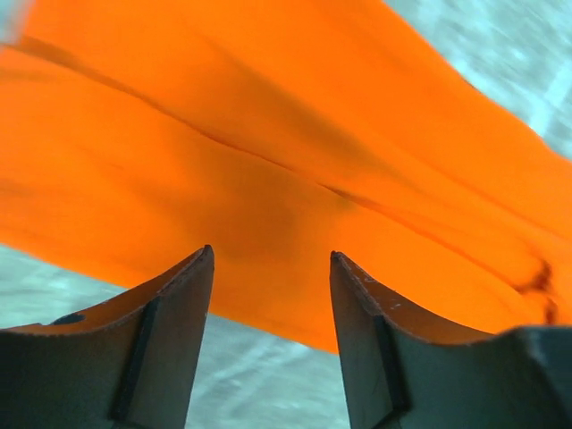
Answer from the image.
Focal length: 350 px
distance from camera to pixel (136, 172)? about 18.1 centimeters
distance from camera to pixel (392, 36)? about 19.6 centimeters
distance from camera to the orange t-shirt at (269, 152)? about 19.9 centimeters
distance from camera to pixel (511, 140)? about 24.3 centimeters
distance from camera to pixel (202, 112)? about 18.1 centimeters
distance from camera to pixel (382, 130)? about 21.1 centimeters
